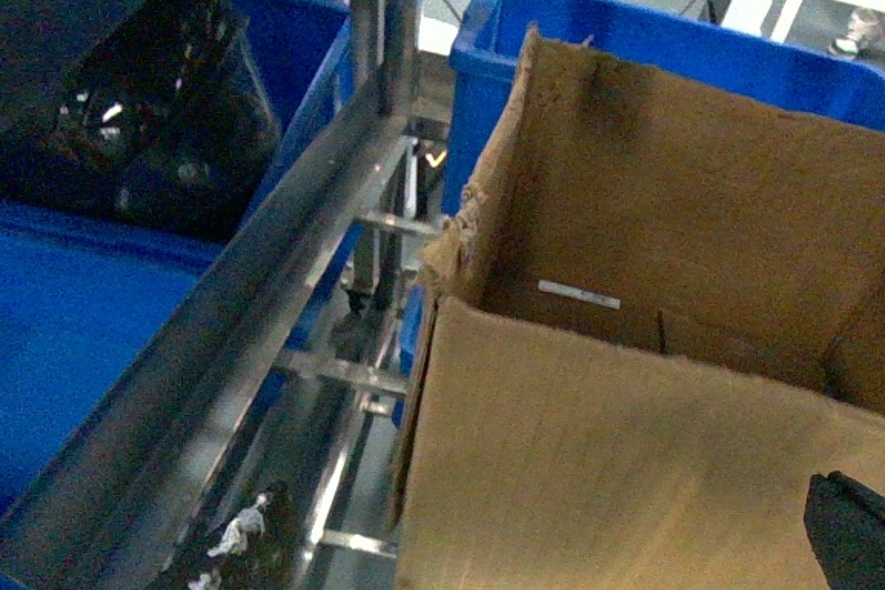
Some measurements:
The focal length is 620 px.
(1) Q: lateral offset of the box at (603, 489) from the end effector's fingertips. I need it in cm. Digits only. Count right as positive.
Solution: +2.4
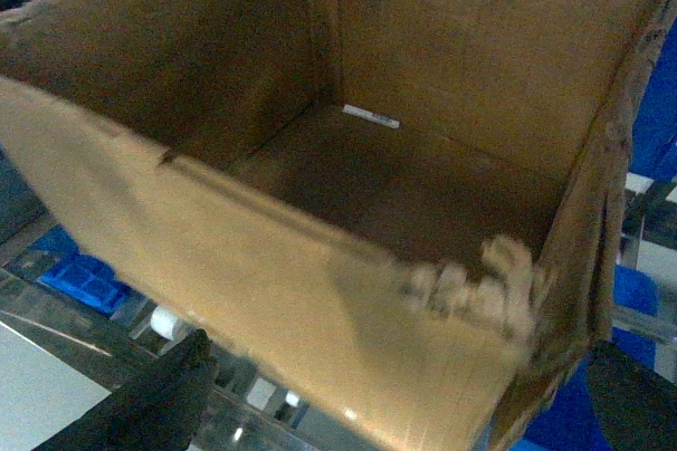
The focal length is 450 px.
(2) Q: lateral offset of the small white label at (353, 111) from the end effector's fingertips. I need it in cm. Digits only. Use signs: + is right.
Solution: -2.0
